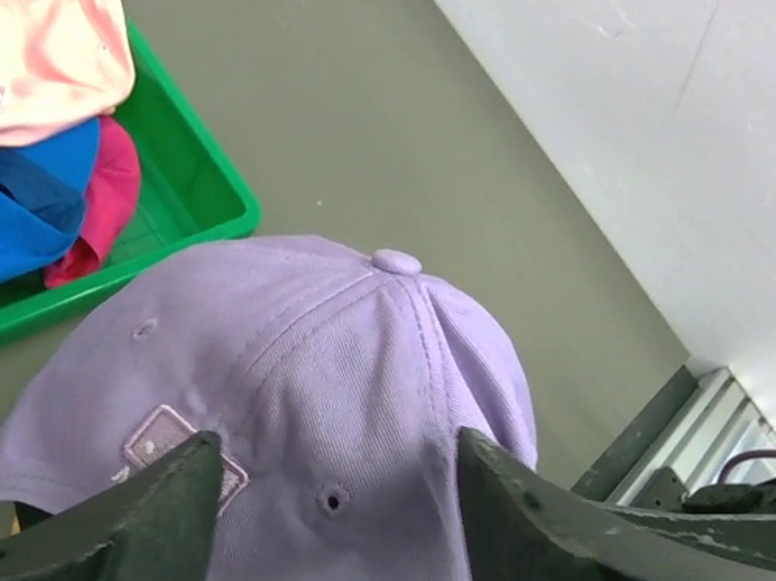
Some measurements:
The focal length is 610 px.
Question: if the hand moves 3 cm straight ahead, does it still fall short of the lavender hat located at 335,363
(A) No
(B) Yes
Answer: A

